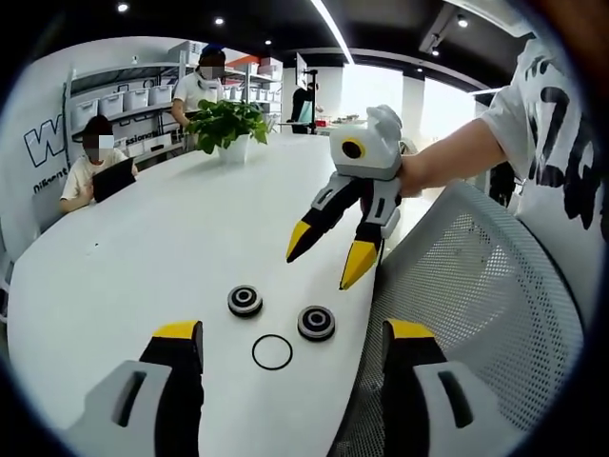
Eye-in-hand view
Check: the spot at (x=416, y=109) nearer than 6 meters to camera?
Yes.
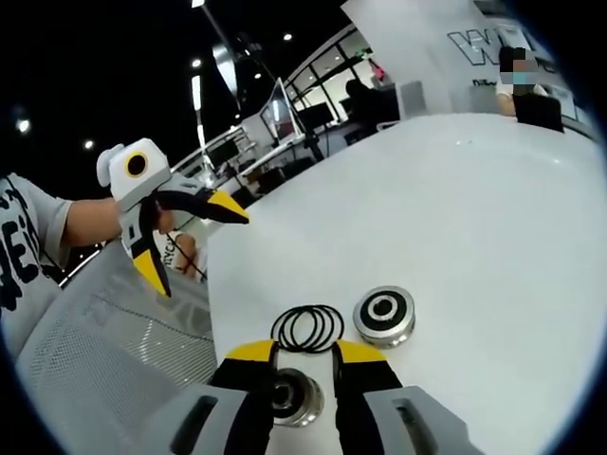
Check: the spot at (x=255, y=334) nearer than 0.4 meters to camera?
Yes.
